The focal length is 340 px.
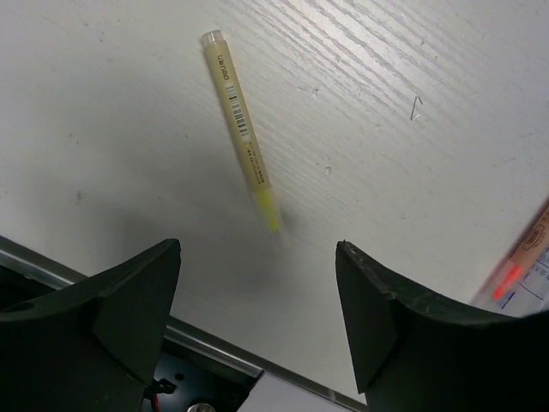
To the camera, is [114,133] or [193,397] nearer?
[114,133]

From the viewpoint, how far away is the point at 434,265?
212 mm

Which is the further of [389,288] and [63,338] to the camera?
[389,288]

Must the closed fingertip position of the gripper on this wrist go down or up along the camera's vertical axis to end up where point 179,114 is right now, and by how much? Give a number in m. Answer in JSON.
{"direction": "up", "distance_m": 0.066}

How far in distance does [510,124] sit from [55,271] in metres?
0.277

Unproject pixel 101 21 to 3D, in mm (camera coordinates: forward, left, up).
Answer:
(159, 79, 89)

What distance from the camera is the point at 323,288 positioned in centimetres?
21.5

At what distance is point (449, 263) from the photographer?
212 millimetres

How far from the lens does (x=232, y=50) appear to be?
0.166 m

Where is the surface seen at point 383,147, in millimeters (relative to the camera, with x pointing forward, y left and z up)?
(185, -64, 34)

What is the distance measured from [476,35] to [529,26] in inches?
1.03

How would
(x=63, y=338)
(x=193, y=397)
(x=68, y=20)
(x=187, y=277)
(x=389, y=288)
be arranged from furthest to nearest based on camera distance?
(x=193, y=397)
(x=187, y=277)
(x=68, y=20)
(x=389, y=288)
(x=63, y=338)

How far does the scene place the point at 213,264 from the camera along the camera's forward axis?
0.206 metres

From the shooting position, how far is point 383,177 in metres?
0.191

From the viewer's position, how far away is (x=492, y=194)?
0.197 metres

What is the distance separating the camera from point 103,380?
8.1cm

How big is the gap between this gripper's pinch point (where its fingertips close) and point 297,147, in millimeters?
64

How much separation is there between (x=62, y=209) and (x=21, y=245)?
0.117 ft

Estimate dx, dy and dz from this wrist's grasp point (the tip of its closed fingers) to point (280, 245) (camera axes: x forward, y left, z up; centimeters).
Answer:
(5.4, -1.3, -0.5)

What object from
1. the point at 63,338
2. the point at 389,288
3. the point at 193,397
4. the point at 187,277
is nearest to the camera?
the point at 63,338

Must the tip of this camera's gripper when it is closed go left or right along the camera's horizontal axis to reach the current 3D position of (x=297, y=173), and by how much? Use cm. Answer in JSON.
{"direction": "right", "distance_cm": 2.2}

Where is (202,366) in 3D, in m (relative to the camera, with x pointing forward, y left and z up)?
(0.228, 0.045, -0.107)

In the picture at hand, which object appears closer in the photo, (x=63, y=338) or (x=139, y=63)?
(x=63, y=338)

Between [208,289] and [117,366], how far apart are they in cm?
12.4

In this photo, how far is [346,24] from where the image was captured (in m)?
0.163

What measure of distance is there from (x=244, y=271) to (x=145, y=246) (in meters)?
0.061

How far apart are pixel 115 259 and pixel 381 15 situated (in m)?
0.197
